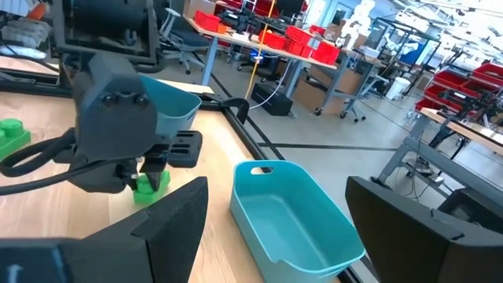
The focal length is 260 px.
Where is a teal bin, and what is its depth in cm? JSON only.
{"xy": [299, 233], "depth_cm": 42.4}
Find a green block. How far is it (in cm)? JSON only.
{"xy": [14, 136], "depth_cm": 37.8}
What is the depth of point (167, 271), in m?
0.069
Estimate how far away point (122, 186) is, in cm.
25.9
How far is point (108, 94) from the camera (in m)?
0.182
